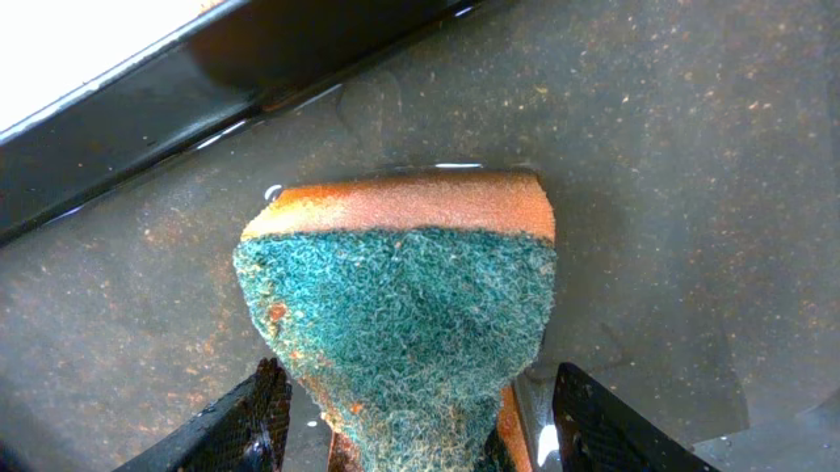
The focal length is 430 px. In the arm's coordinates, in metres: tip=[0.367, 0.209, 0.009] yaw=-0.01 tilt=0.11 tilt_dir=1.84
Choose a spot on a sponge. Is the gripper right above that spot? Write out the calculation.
Sponge: pixel (395, 268)
Where the gripper would land: (416, 387)
Offset right in the picture ≈ -0.003 m
Offset up in the picture ≈ 0.036 m
Picture right, in the arm's axes = (cos(yaw), sin(yaw)) = (cos(-0.01), sin(-0.01)) = (1.000, -0.010)
Picture up, in the arm's axes = (-sin(yaw), cos(yaw)) = (0.010, 1.000)
Move = offset right * picture right + offset up * picture up = -0.003 * (1.000, -0.010) + 0.036 * (0.010, 1.000) = (-0.003, 0.036) m
New position = tip + move = (0.367, 0.209) + (-0.003, 0.036) = (0.364, 0.245) m
Length of the move = sqrt((-0.003)^2 + 0.036^2) = 0.036 m
Lined up (within 0.02 m)? 0.036 >= 0.02, so no
